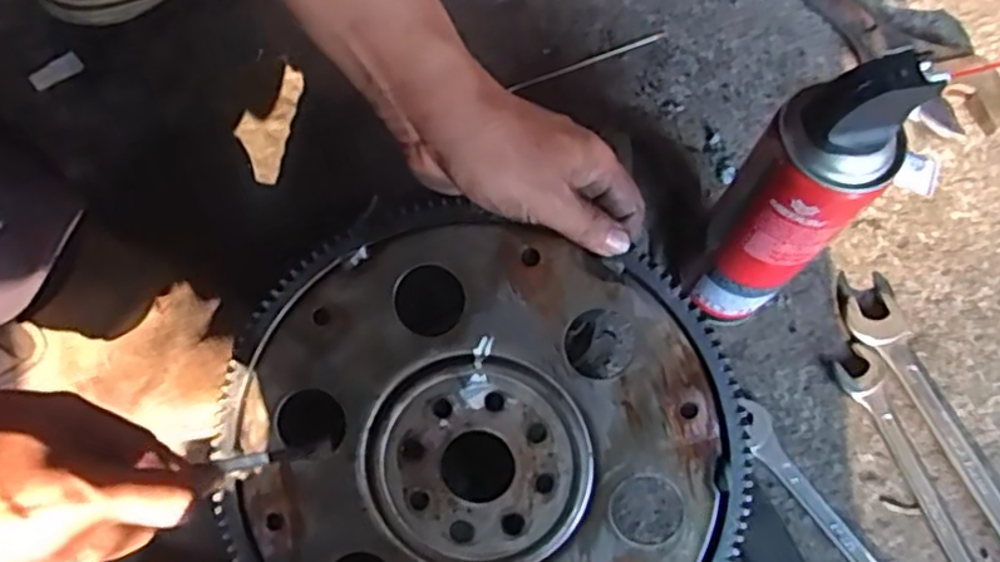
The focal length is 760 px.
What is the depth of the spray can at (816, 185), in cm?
43.4
